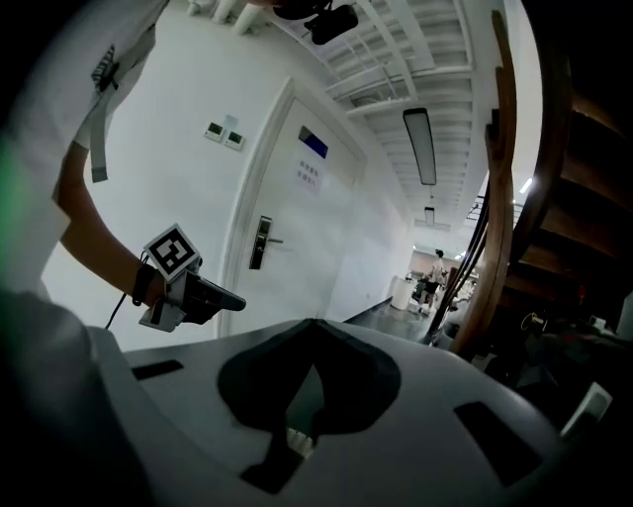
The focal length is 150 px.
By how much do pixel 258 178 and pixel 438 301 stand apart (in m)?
3.220

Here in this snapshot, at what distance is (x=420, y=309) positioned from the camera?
10.415ft

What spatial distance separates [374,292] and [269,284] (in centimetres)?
223.1

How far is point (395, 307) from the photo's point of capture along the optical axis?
3.261m

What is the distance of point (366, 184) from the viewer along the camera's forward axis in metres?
1.608

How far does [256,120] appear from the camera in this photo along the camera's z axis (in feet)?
2.186

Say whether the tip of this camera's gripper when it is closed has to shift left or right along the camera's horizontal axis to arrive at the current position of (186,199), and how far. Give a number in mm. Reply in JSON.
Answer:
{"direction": "left", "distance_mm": 614}

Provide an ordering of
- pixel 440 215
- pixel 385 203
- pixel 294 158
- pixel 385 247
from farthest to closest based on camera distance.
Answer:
pixel 440 215 → pixel 385 247 → pixel 385 203 → pixel 294 158

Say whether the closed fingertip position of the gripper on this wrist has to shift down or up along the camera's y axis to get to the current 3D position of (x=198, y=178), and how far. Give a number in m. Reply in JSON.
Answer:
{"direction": "up", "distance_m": 0.393}

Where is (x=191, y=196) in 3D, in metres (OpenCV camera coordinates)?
(-0.602, -0.252, 0.577)

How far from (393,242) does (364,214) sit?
1.447m

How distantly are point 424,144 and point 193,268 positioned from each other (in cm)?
180.4

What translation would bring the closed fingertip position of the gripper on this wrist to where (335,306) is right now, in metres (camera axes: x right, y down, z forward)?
(0.253, 0.653, 1.627)

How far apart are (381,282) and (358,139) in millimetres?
2496

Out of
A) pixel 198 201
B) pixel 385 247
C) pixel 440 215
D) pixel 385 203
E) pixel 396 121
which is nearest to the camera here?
pixel 198 201

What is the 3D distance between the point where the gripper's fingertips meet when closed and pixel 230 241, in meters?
0.815

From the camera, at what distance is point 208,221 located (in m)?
0.667

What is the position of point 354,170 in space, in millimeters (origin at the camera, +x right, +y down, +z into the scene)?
(399, -795, 1398)

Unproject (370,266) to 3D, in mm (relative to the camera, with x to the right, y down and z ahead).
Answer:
(843, 282, 2199)

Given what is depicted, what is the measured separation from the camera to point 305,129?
2.962 ft

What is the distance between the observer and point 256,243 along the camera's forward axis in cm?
88.5

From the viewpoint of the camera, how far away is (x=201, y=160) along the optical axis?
559mm

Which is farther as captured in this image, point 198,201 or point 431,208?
point 431,208

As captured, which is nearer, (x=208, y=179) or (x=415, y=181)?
(x=208, y=179)

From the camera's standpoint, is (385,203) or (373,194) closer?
(373,194)

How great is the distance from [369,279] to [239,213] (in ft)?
6.900

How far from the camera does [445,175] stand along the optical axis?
170.8 centimetres
